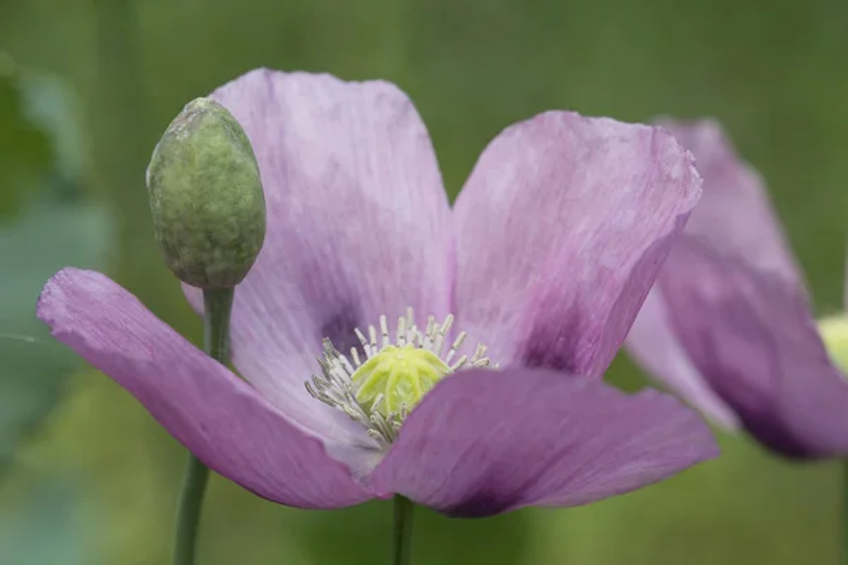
Actual length of the flower center at (389, 373), please. Report lengths in millimeters.
Answer:
approx. 25 millimeters
Could you figure out which of the green seed capsule at (207, 197) and the petal with ruffled edge at (334, 230) is farther away?
Answer:
the petal with ruffled edge
Estimate the physical length of the green seed capsule at (207, 197) from the picture. Report lengths in millimeters.
Answer:
approx. 23 millimeters
Looking at the green seed capsule at (207, 197), how wide is it (millimeters)?
Answer:
approx. 14 millimeters
Find the distance between the petal with ruffled edge at (334, 230) and the green seed capsule at (207, 197). Report lengths in millimeters.
Answer:
approx. 73 millimeters
